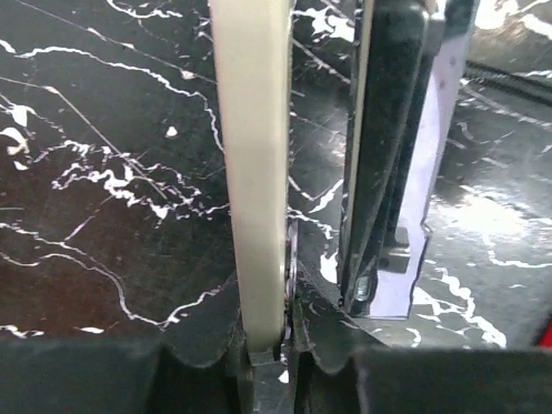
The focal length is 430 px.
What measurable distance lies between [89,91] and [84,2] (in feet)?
0.134

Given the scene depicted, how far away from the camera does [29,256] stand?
0.681 ft

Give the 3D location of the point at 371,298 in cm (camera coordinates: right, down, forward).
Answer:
(2.6, 2.5, 11.8)

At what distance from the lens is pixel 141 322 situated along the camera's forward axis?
205 millimetres

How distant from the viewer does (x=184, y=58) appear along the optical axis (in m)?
0.198

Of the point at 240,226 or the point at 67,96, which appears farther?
the point at 67,96

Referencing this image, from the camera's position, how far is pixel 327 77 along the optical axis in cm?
19.4

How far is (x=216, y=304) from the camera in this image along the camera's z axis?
101 mm

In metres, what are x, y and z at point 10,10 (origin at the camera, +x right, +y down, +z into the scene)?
(-0.125, -0.092, 0.203)

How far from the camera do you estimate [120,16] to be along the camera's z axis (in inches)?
7.86

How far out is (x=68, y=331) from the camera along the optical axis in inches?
8.19

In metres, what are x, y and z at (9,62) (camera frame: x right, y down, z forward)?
(-0.126, -0.068, 0.204)

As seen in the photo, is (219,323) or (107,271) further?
(107,271)

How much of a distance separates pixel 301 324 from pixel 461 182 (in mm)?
132

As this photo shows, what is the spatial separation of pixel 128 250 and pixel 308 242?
85mm

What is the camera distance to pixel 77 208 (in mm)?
205

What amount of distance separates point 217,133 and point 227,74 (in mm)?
137

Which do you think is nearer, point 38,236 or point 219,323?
point 219,323

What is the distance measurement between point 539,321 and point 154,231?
0.592 ft

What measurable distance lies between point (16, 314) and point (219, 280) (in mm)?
103

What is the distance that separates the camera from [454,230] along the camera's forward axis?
19.4 cm
